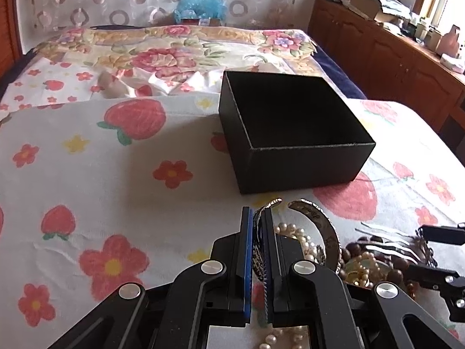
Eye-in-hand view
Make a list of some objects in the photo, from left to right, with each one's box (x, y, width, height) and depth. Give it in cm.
black open box: [219, 70, 156, 124]; 31.7 cm
wooden cabinet: [329, 18, 38, 66]; 177.0 cm
brown bead bracelet: [338, 237, 79, 63]; 17.9 cm
wooden cabinet: [359, 38, 50, 63]; 147.2 cm
wooden cabinet: [399, 56, 63, 76]; 120.0 cm
pink bottle: [436, 25, 24, 33]; 119.8 cm

